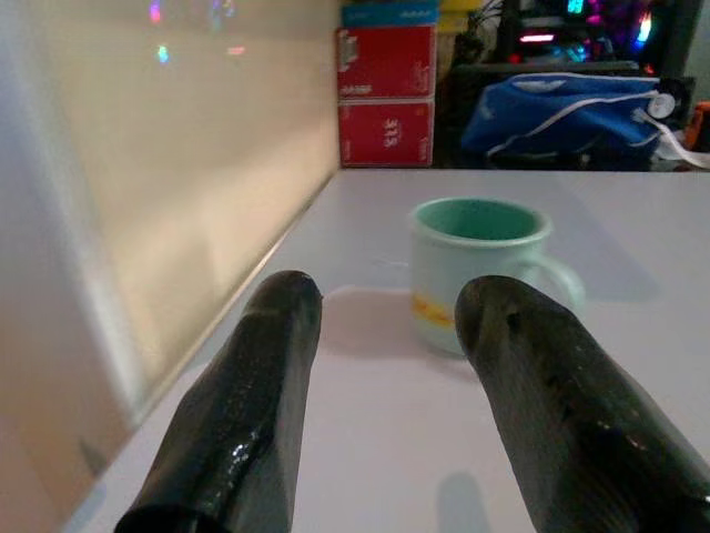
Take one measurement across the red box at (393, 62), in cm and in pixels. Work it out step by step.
Physical size ≈ 14.8 cm
Edge pixels: (337, 64), (433, 61)
Apparent size = √((433 - 337)² + (64 - 61)²) = 96 px
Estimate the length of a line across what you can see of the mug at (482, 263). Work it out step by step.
Physical size ≈ 7.9 cm
Edge pixels: (411, 289), (545, 241)
Apparent size = √((545 - 411)² + (289 - 241)²) = 142 px
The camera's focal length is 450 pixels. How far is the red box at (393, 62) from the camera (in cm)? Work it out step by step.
Distance = focal length · physical size / apparent size = 450 · 14.8 / 96 = 69.4 cm
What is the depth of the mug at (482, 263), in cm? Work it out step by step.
Distance = focal length · physical size / apparent size = 450 · 7.9 / 142 = 25.0 cm
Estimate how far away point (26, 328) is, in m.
0.200
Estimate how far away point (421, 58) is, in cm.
68.0
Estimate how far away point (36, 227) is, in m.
0.182
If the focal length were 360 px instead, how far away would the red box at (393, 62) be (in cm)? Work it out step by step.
Distance = focal length · physical size / apparent size = 360 · 14.8 / 96 = 55.5 cm
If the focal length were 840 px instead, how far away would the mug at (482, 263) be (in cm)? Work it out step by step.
Distance = focal length · physical size / apparent size = 840 · 7.9 / 142 = 46.7 cm
